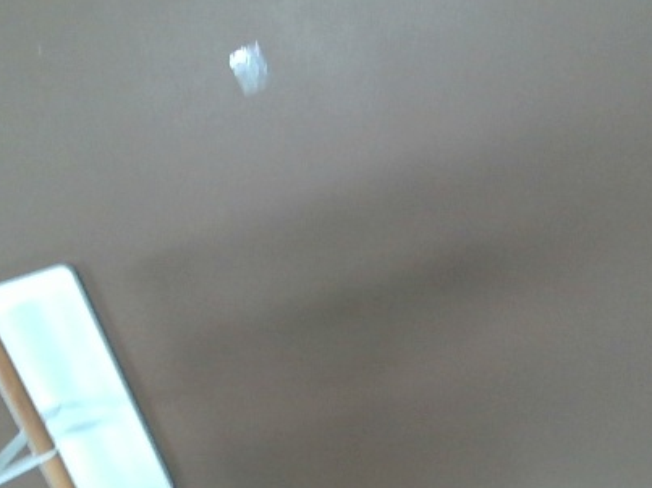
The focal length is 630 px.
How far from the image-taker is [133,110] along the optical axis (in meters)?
0.504

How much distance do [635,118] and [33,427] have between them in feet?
1.696

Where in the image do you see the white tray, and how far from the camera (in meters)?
[86, 398], 0.560 meters

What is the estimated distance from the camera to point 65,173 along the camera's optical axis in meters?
0.517

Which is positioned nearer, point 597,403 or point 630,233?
point 630,233

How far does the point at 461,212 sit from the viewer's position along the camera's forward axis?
1.692 feet

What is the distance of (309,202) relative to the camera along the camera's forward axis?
1.697 ft

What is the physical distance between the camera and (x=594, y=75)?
48.9 cm

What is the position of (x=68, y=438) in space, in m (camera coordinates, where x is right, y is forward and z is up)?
(-0.237, 0.570, -0.180)

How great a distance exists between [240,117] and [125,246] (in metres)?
0.146

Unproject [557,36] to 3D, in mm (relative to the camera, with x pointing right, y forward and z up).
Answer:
(176, 483, 158)

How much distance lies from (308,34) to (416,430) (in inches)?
13.87

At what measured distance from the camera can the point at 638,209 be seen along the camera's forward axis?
0.511 m

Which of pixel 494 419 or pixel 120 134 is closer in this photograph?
pixel 120 134

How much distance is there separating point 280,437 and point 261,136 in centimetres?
27.1

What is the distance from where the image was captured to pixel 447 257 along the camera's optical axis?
526 millimetres

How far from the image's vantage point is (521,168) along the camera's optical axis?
0.507 meters
